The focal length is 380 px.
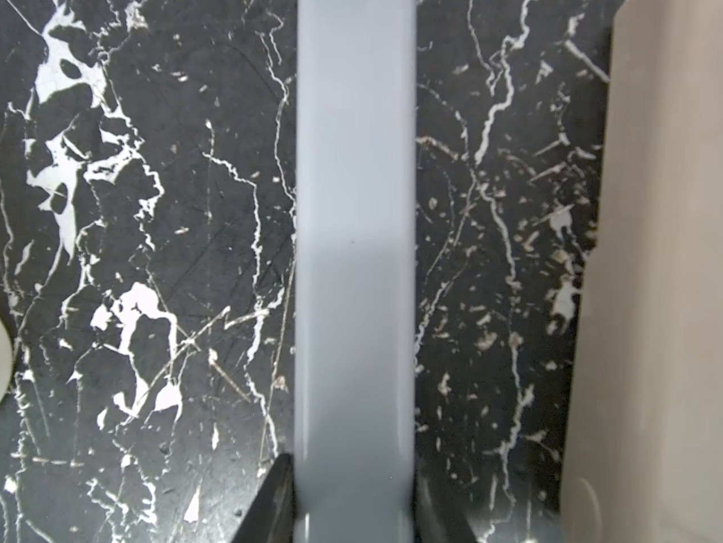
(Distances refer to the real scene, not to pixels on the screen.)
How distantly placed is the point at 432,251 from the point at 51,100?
141 millimetres

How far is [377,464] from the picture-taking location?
0.268ft

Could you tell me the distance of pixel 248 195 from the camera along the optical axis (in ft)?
0.400

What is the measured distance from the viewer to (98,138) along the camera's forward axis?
12.9cm

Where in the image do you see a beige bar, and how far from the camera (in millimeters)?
[694, 262], 75 millimeters

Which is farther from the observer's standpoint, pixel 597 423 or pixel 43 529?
pixel 43 529

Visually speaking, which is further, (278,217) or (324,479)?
(278,217)

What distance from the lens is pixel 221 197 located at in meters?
0.123

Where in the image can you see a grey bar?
(358, 174)

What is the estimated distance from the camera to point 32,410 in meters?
0.130

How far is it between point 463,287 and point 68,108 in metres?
0.145

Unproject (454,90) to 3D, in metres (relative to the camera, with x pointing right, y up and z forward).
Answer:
(0.028, 0.052, 0.114)

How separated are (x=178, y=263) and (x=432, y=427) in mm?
93

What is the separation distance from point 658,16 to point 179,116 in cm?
13.4

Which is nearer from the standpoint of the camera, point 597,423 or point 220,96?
point 597,423

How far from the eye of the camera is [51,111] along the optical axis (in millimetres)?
131

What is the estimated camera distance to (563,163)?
11.0 cm

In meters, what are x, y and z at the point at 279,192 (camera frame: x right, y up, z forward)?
(-0.026, 0.023, 0.121)

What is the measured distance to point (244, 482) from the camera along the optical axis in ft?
0.395
